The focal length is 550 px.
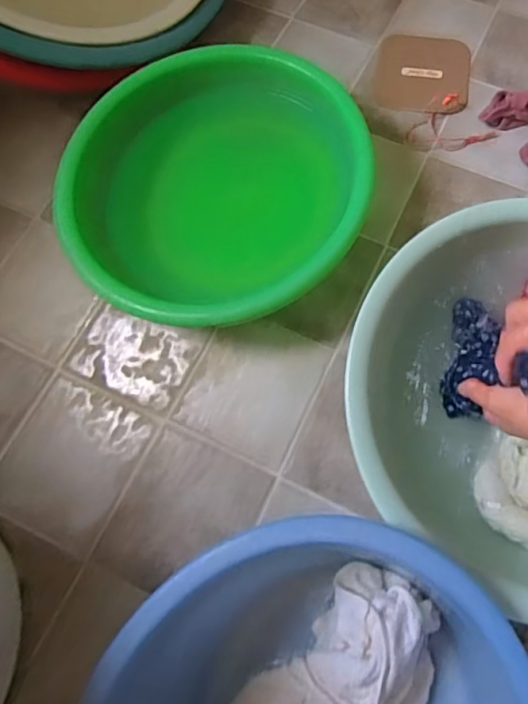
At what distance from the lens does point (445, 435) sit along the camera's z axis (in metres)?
0.605

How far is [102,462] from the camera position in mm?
756

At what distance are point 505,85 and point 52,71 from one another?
613mm

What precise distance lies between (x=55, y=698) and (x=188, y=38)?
0.775 metres

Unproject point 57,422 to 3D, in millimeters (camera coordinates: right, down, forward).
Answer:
(-220, 57, 777)

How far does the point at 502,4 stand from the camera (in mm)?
716

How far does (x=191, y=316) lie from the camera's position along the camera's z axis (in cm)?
63.0

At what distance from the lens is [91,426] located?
76.8 centimetres

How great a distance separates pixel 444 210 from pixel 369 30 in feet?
1.085

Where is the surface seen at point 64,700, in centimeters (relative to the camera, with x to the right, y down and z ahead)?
(-17.7, 33.0, 76.3)

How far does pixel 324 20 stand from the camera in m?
0.791

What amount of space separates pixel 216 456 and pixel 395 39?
2.091 feet

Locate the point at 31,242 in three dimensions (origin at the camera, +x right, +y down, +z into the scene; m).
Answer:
(-0.289, -0.166, 0.817)

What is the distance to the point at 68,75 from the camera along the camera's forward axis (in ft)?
2.351

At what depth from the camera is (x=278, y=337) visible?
723mm

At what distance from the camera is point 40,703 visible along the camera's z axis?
29.80 inches
